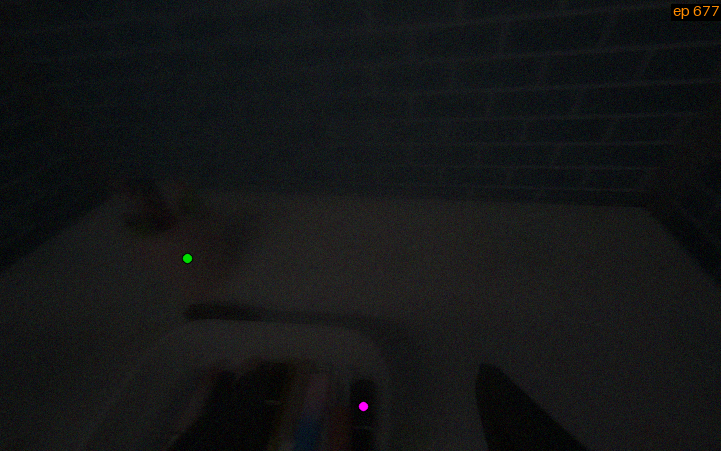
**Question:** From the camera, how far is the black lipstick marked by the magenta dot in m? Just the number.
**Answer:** 0.241

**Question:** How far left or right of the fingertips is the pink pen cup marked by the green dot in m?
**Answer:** 0.242 to the left

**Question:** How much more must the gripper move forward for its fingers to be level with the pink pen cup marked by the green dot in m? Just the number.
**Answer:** 0.229

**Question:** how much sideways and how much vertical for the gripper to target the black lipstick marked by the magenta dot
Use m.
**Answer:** 0.001 to the left, 0.157 down

